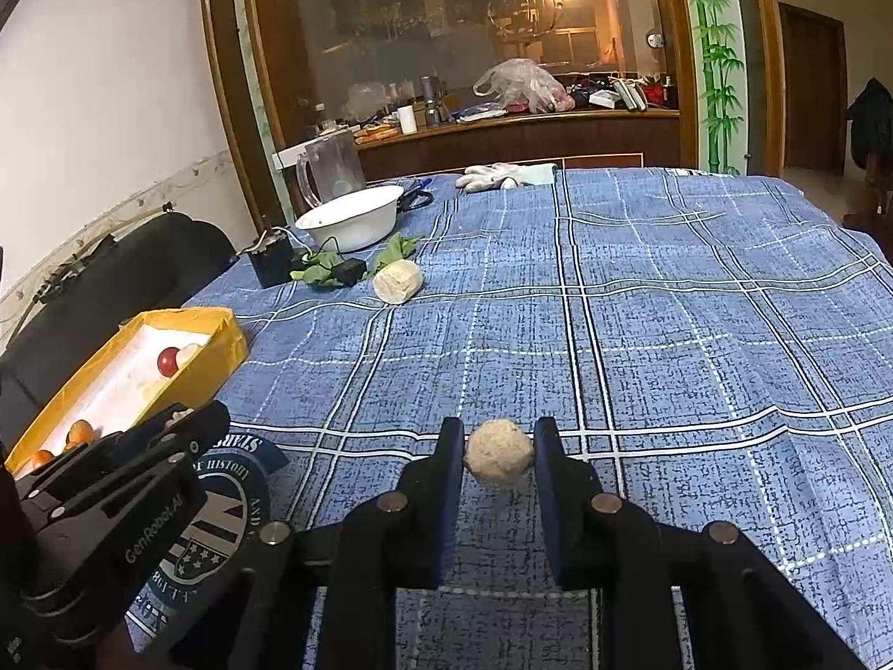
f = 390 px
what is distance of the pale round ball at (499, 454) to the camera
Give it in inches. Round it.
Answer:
4 in
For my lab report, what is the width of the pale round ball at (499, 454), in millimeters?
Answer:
20 mm
